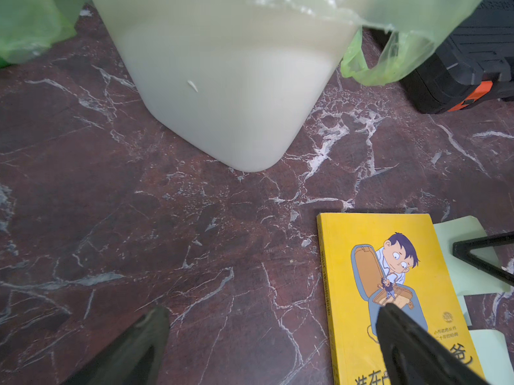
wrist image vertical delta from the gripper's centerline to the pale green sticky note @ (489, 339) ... 163 millimeters down
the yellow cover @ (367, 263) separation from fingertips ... 182 millimeters
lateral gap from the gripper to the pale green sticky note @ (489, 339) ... 243 millimeters right
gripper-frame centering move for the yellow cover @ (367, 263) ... 106 millimeters right and 90 millimeters down
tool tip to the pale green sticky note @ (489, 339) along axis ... 84 millimeters
